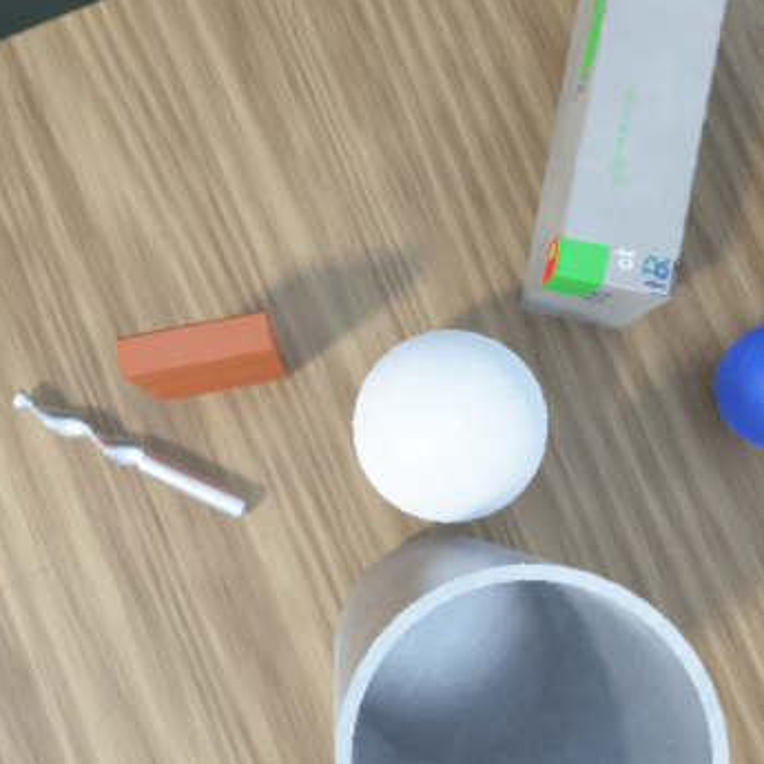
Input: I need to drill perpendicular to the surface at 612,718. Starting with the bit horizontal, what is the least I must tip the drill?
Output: about 0 deg
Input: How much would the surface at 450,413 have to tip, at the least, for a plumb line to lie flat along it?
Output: about 82 deg
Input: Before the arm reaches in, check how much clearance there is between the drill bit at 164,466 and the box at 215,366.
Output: about 1.6cm
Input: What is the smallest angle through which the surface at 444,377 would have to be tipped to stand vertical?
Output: about 64 deg
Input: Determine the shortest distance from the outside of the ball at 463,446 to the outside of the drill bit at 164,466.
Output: about 4.1cm
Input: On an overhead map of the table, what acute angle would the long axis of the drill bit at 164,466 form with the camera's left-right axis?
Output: about 25 deg
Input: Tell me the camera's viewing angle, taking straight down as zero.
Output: about 8 deg
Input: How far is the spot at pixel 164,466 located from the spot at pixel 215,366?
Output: about 5.2cm
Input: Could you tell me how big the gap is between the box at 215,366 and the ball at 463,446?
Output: about 2.5cm
